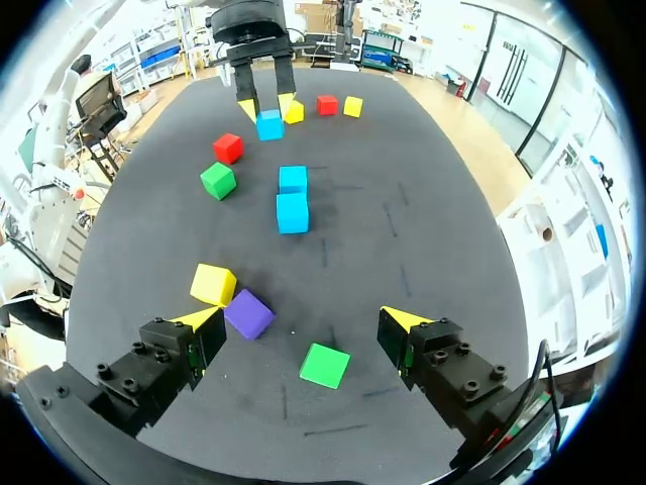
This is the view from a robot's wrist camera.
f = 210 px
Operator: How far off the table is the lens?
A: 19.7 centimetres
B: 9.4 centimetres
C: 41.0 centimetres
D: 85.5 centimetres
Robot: A
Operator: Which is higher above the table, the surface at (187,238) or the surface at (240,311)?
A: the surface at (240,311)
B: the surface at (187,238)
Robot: A
